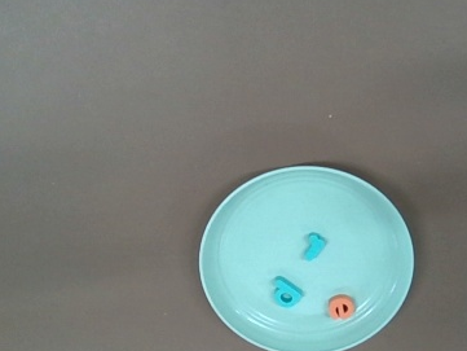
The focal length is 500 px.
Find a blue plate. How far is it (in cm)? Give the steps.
Location: (258, 240)
Edges: (199, 260), (413, 260)
Size in pixels = 413 - 199 = 214 px
Real size ≈ 19.7 cm
Depth = focal length * real size / size in pixels = 500 * 19.7 / 214 = 46.0 cm
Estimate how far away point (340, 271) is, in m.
0.489
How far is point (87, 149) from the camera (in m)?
0.457
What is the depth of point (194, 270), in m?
0.503
